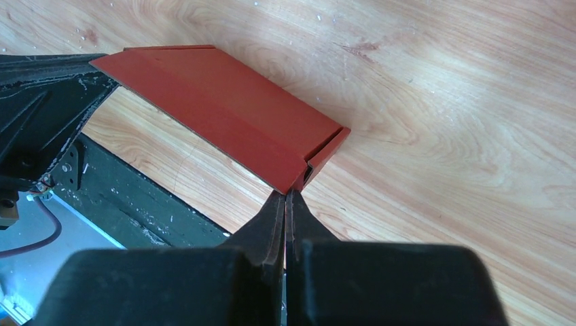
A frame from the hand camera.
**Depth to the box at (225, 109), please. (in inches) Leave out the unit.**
6

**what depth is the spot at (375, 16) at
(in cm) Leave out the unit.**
18

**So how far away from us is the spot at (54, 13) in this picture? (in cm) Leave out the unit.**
29

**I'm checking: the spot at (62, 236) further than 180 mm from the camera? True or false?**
true

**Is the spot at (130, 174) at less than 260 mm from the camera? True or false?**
false

